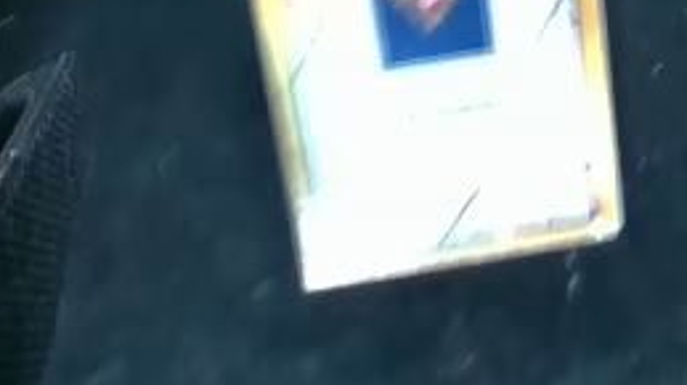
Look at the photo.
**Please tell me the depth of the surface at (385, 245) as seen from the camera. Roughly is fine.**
0.16 meters

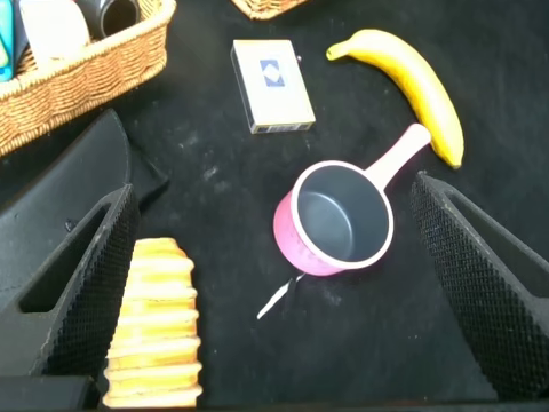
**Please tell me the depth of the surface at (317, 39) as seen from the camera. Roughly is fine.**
0.42 meters

